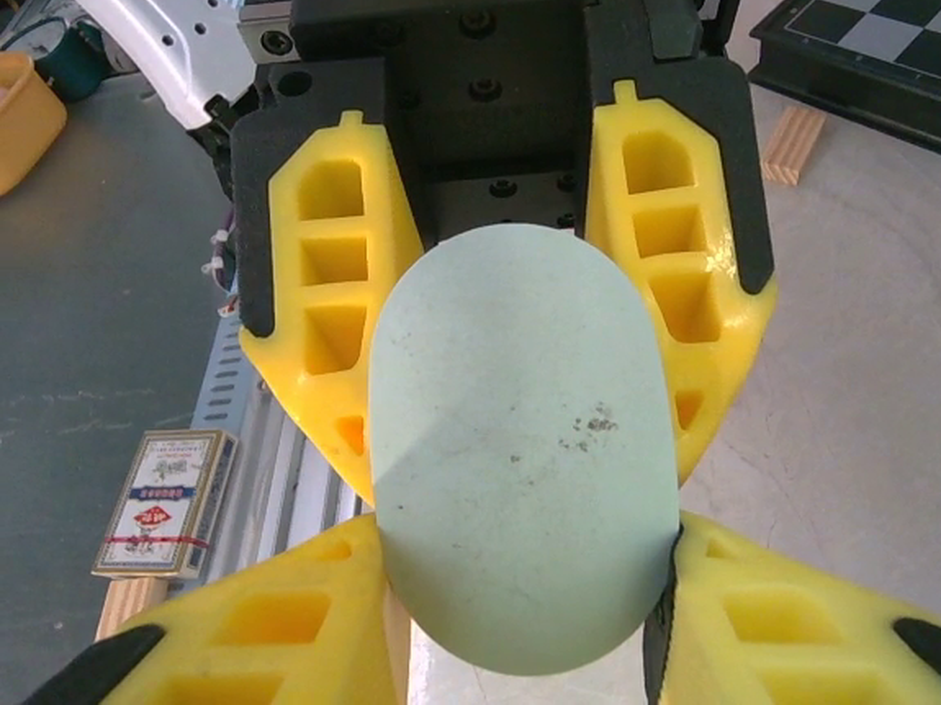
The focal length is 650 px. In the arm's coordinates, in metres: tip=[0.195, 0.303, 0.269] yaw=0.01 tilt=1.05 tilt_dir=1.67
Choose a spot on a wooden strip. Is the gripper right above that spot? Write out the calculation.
Wooden strip: at (797, 131)
Where the gripper would land: (526, 557)
Offset right in the image ≈ 0.159 m
Offset up in the image ≈ 0.330 m
Image right, in the arm's axes = (cos(yaw), sin(yaw)) = (cos(0.01), sin(0.01)) = (1.000, 0.010)
Image up, in the arm's axes = (-sin(yaw), cos(yaw)) = (-0.010, 1.000)
Move = offset right × image right + offset up × image up = 0.159 × (1.000, 0.010) + 0.330 × (-0.010, 1.000) = (0.156, 0.332) m
Target = tip + move = (0.195, 0.303) + (0.156, 0.332) = (0.351, 0.635) m
Length of the move = √(0.156² + 0.332²) = 0.367 m
Lined up (within 0.02 m)? 0.367 ≥ 0.02, so no
